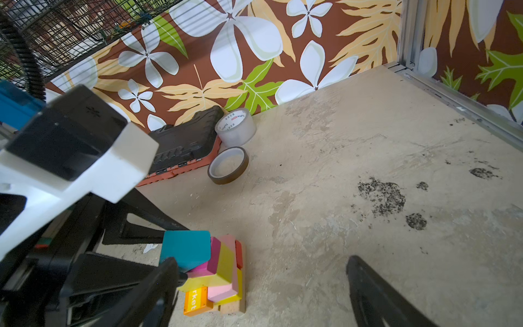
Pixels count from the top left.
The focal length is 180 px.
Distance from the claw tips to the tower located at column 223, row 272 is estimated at 11.2 centimetres.
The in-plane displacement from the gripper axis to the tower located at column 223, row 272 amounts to 3.6 centimetres left and 8.9 centimetres down.
